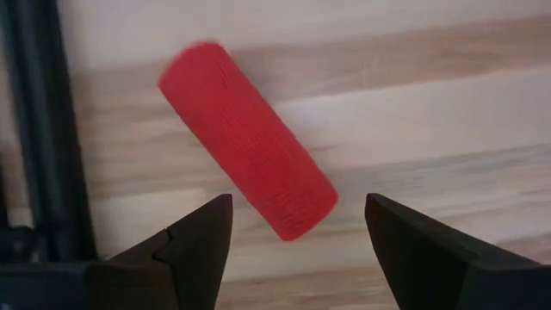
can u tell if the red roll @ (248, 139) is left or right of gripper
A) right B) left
B) left
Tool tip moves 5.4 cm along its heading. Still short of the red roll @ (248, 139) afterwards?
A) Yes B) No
B) No
